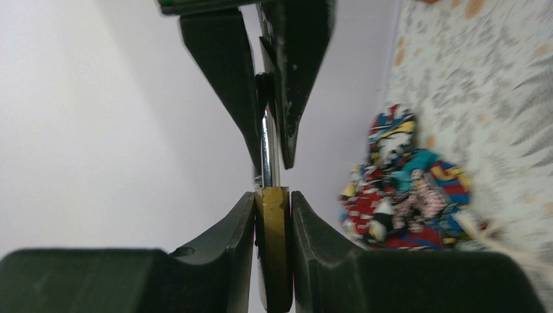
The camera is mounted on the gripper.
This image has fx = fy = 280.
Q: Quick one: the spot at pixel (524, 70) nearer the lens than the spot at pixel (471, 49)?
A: yes
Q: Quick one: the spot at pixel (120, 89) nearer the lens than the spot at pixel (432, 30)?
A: no
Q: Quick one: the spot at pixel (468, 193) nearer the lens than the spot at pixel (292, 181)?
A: yes
